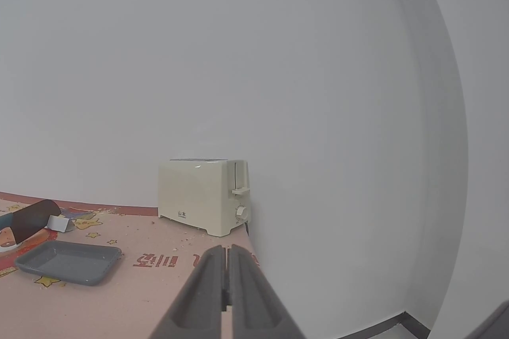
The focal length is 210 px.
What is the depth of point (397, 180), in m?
0.692
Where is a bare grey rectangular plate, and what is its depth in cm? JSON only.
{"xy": [74, 262], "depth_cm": 24.6}
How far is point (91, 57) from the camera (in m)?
0.644
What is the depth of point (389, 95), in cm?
71.0
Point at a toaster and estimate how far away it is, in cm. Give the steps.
Position in the image: (201, 193)
Edges: (204, 159), (204, 228)
Span in the image = 228 - 159 = 69 px
Real span: about 15.3 cm
Depth = focal length * real span / span in the image = 210 * 15.3 / 69 = 46.6 cm
